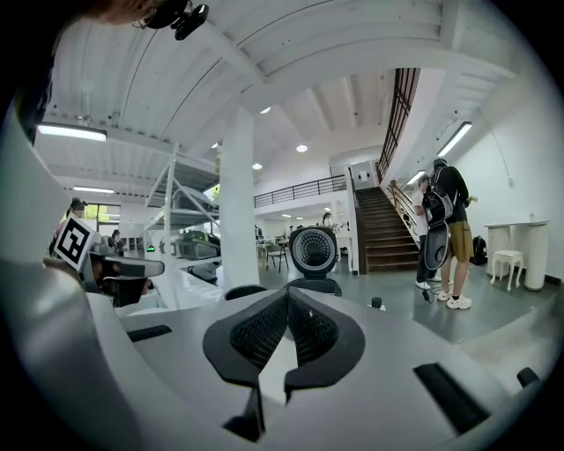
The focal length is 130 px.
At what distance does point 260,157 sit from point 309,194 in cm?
329.1

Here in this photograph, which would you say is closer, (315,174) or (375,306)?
(375,306)

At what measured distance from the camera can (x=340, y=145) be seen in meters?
5.37

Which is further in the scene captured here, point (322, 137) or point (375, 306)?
point (322, 137)

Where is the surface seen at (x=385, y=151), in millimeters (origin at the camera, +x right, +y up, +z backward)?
(3272, 2478, -3556)

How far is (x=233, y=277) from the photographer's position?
3.399 feet

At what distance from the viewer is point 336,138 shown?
5.37m

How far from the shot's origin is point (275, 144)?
5.80 metres

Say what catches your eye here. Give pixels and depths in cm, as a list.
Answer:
- cooker [314, 255]: 71.2 cm

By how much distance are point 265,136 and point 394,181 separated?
210.56 inches

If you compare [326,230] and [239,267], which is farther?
[239,267]

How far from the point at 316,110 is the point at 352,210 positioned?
14.055 ft

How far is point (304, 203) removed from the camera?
21.194ft

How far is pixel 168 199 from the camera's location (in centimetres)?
77.1

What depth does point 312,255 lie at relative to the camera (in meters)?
0.71

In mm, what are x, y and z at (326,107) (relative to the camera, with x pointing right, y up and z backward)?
(1403, 4300, -3870)

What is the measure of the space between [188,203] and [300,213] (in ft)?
19.02

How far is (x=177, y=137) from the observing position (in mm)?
1593
